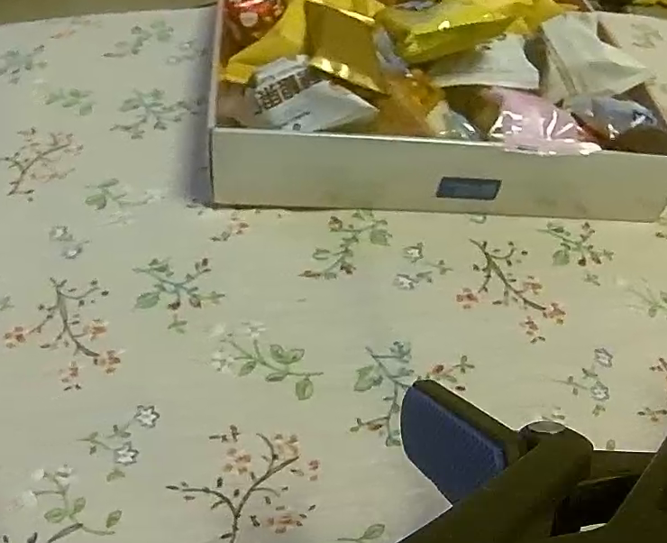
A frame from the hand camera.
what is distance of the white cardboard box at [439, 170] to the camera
316 mm
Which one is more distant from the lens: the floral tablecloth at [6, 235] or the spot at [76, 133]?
the spot at [76, 133]
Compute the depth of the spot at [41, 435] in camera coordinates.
245 mm
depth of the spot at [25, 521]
221 mm
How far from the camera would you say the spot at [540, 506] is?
84 mm
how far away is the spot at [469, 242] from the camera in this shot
329 mm
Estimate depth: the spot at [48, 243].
306 mm
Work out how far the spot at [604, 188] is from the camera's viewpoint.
332 mm
